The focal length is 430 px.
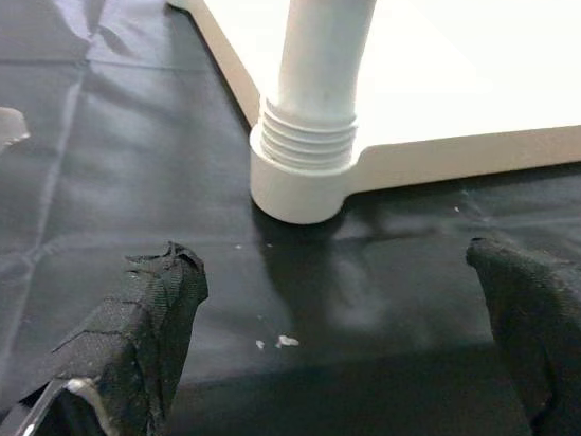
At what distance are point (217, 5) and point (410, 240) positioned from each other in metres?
0.240

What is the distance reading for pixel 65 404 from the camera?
0.058 m

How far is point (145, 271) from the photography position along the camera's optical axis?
84mm

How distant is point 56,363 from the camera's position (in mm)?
63

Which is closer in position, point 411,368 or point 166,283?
point 166,283

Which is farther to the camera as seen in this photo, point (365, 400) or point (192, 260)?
point (365, 400)

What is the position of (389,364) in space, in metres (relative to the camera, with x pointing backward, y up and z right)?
(-0.157, -0.054, 0.037)

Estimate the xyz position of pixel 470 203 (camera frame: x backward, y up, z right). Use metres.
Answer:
(-0.222, 0.007, 0.095)

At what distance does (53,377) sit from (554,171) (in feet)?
0.912

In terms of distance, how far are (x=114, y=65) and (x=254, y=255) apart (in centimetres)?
18.1

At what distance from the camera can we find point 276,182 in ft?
0.603

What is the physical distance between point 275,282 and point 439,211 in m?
0.096

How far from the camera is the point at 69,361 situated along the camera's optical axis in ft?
0.203

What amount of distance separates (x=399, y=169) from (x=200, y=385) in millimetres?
135

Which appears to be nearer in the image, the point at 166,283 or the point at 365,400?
the point at 166,283

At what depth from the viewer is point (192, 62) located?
29.9 cm

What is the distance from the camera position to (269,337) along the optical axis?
0.156 m

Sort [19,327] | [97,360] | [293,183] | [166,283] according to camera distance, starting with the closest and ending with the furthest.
[97,360], [166,283], [19,327], [293,183]

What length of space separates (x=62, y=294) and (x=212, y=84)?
0.565ft

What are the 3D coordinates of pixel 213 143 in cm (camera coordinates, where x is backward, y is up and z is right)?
(-23.6, 4.0, -4.1)

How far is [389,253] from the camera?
19.1cm

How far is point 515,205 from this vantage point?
0.226 metres

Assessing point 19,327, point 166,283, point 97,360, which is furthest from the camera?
point 19,327
